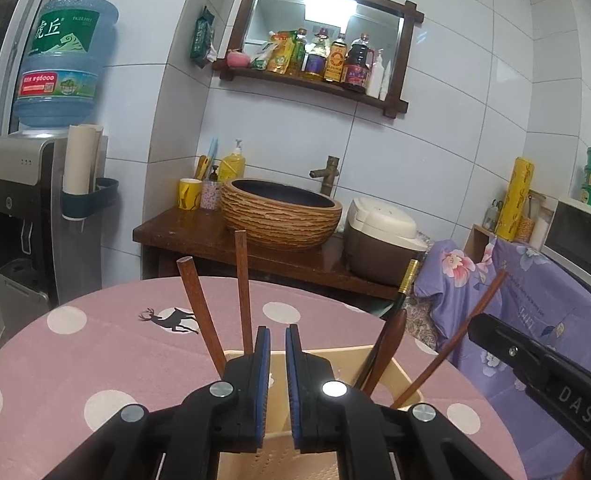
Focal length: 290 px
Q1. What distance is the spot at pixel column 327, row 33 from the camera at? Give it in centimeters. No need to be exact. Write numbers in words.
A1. Ninety centimetres

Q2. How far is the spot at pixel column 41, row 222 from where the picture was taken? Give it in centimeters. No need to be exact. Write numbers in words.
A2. Fifty centimetres

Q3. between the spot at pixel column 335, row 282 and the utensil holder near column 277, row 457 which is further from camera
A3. The spot at pixel column 335, row 282

